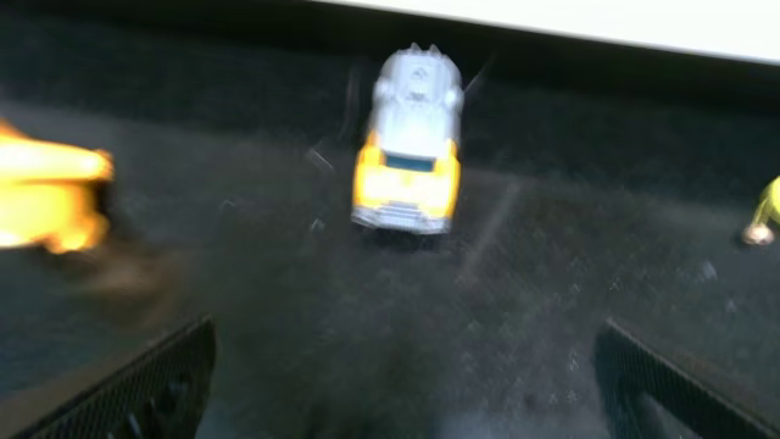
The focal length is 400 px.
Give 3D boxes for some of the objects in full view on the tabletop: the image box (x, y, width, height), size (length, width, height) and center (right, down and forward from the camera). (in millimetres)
- yellow toy vehicle: [351, 45, 112, 189]; [98, 60, 75]; [12, -42, 251] mm

